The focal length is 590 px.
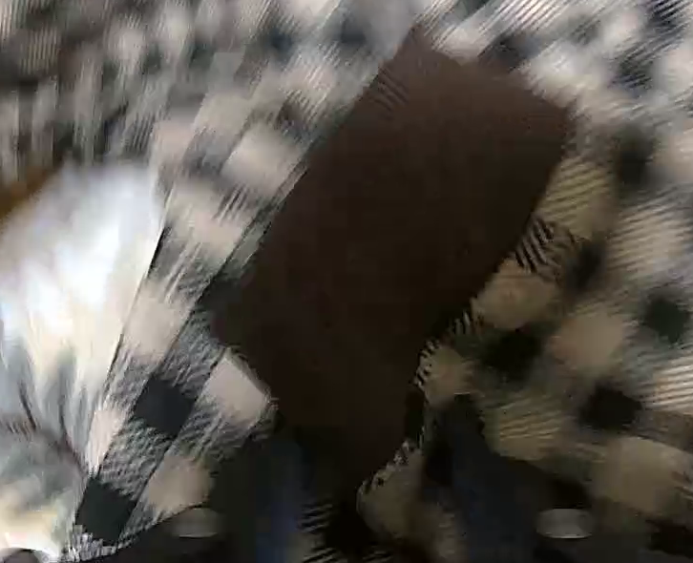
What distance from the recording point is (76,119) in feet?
0.778

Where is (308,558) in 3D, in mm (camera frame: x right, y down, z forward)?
(-10, 70, 136)

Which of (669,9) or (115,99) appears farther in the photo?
(115,99)

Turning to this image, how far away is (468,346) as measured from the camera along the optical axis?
141mm

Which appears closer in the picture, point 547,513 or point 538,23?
point 547,513

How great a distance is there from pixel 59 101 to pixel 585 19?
226 millimetres

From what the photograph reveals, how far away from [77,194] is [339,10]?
0.131 metres

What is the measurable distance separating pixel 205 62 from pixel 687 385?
188 mm

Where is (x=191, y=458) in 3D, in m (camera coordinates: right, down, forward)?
(-0.039, 0.045, 0.140)

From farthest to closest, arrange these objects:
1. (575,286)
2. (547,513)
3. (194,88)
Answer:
1. (194,88)
2. (575,286)
3. (547,513)

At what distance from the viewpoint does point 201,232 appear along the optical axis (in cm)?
14.6

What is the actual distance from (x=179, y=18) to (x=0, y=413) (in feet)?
0.544

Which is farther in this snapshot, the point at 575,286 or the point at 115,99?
the point at 115,99

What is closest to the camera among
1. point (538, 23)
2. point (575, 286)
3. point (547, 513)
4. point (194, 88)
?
point (547, 513)

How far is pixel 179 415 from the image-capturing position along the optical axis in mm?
141

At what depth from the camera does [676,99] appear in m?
0.143

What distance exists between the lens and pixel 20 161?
0.798ft

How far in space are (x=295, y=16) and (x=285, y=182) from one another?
0.055 m

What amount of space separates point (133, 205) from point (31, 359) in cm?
6.9

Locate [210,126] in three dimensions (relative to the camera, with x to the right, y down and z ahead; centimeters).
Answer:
(-3.9, -4.4, 16.1)

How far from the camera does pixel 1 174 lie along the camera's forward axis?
247 millimetres

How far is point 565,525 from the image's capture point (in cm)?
7.9

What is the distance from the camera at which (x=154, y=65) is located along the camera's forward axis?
22.4 cm
